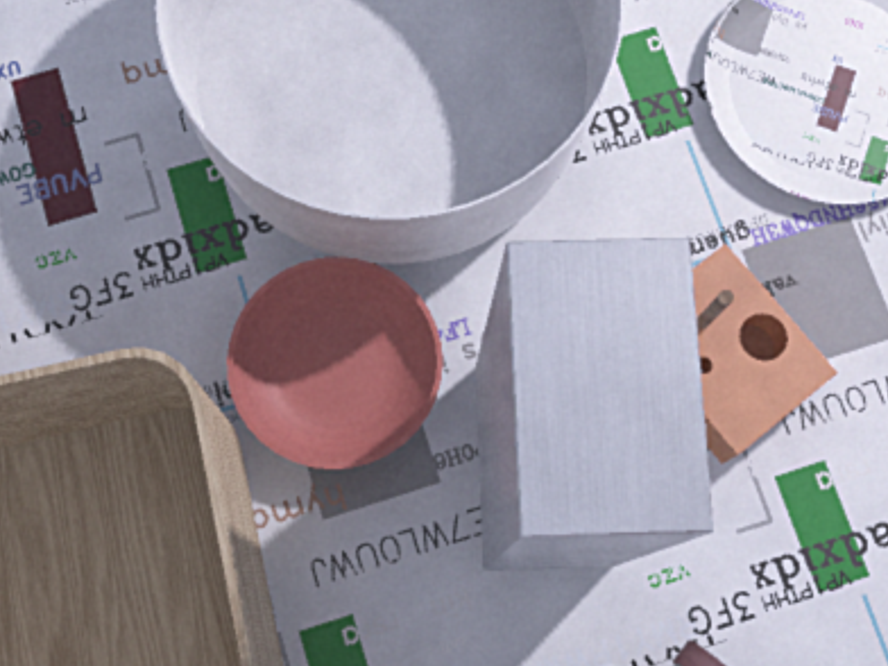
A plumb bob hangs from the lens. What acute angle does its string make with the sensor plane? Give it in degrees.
78 degrees.
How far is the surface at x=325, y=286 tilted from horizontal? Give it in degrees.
42 degrees.
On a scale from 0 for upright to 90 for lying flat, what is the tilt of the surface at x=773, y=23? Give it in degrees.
90 degrees.
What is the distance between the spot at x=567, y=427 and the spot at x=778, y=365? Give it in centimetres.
25.2 cm.
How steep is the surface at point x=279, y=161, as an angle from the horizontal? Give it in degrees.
0 degrees.
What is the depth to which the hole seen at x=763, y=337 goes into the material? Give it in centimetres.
2.7 cm.
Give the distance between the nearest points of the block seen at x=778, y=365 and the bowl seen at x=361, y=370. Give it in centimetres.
9.4 cm.
